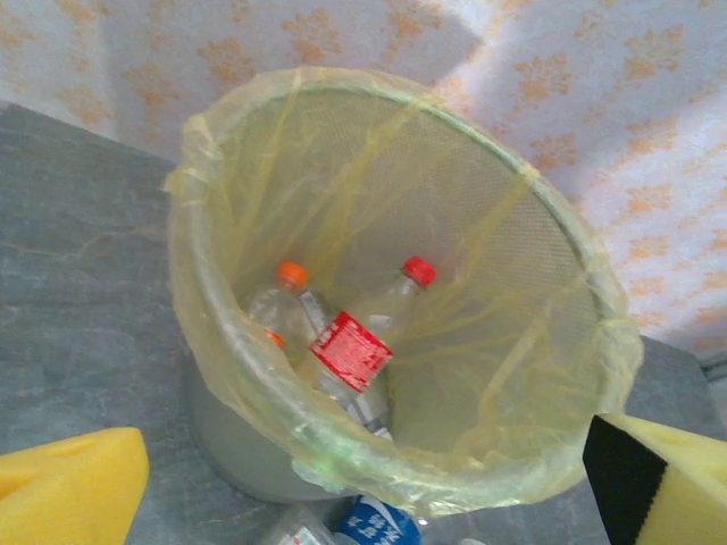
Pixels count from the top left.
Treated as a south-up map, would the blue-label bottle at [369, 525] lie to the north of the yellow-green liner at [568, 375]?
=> Yes.
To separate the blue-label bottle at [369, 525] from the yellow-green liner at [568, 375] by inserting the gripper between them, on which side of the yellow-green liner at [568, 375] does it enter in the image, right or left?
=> Left.
